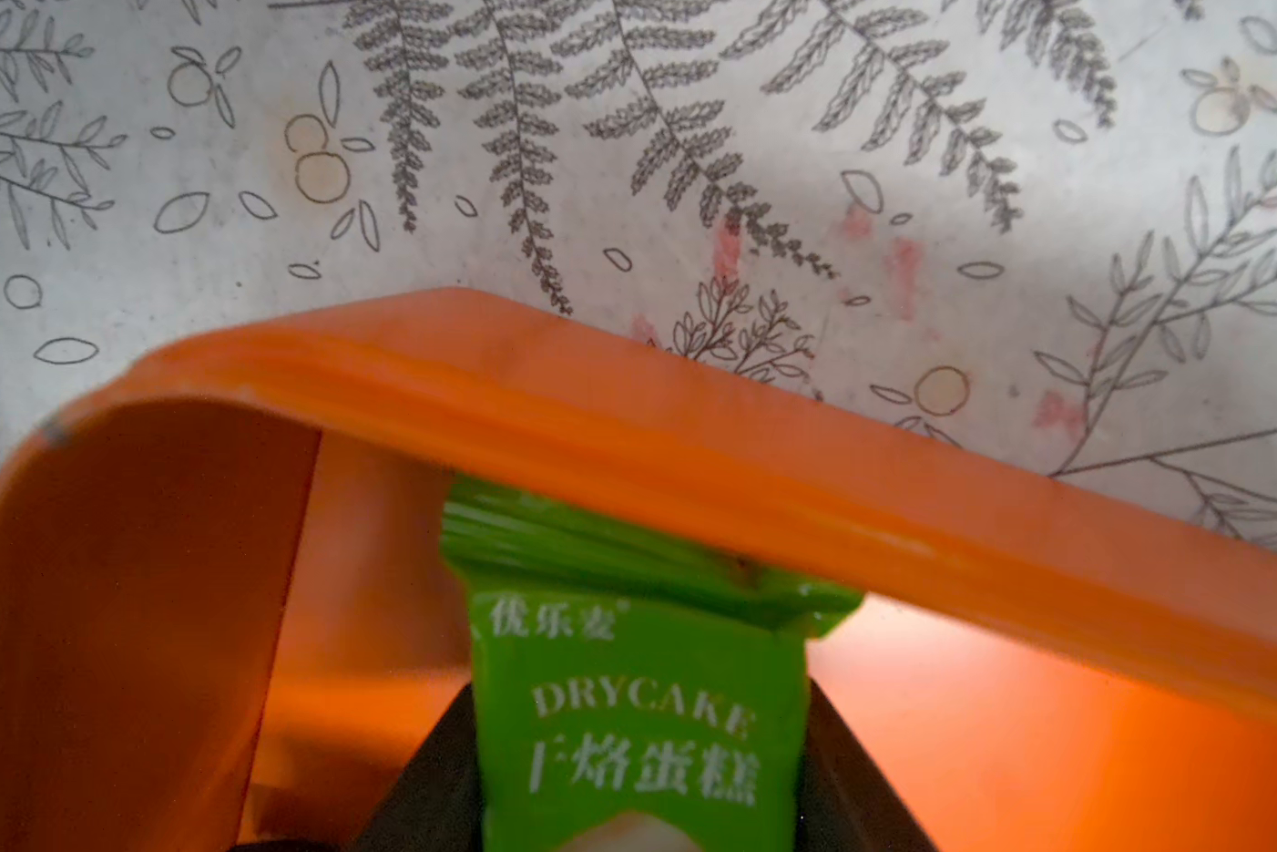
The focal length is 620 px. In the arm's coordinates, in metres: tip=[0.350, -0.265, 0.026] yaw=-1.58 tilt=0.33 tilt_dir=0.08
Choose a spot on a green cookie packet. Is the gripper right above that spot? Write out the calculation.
Green cookie packet: at (641, 751)
Going straight down, the gripper lands at: (627, 704)
Gap right in the picture ≈ 0.003 m
Gap up in the picture ≈ 0.011 m, ignoring height (the point only appears below the landing spot because of the viewpoint)
Picture right, in the arm's axes = (cos(yaw), sin(yaw)) = (cos(-1.58), sin(-1.58)) = (-0.009, -1.000)
Picture up, in the arm's axes = (-sin(yaw), cos(yaw)) = (1.000, -0.009)
Move = gap right × picture right + gap up × picture up = 0.003 × (-0.009, -1.000) + 0.011 × (1.000, -0.009) = (0.011, -0.003) m
New position = tip + move = (0.350, -0.265) + (0.011, -0.003) = (0.361, -0.268) m
Distance to move = √(0.011² + (-0.003)²) = 0.011 m
Lined up (within 0.02 m)? 0.011 < 0.02, so yes
